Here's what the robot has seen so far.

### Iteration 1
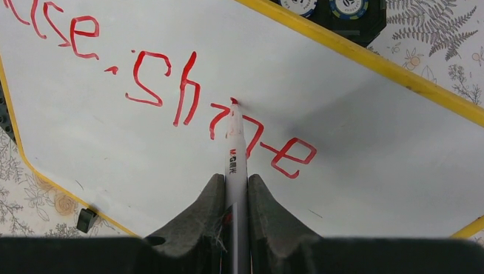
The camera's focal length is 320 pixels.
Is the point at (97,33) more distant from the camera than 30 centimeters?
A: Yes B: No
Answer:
B
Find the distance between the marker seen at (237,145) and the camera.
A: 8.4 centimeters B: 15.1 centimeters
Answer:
B
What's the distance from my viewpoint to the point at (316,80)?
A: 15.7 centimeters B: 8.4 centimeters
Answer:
A

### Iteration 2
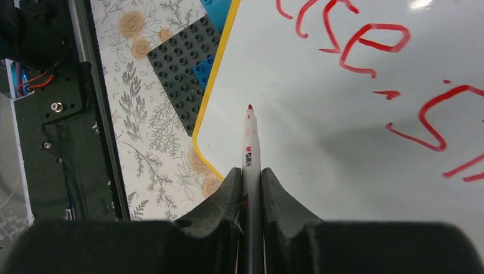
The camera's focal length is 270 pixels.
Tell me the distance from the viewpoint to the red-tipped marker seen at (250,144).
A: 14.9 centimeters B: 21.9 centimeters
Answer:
A
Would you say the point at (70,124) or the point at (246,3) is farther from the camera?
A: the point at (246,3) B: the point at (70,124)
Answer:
B
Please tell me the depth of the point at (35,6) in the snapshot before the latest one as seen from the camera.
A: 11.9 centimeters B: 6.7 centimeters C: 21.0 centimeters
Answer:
C
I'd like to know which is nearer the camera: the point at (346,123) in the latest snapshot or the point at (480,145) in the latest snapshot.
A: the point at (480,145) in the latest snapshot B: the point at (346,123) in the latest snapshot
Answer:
A
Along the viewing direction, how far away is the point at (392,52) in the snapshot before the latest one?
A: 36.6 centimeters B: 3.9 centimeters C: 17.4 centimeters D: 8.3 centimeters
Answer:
A
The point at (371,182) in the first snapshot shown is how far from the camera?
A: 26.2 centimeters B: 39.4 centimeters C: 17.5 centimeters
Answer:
C
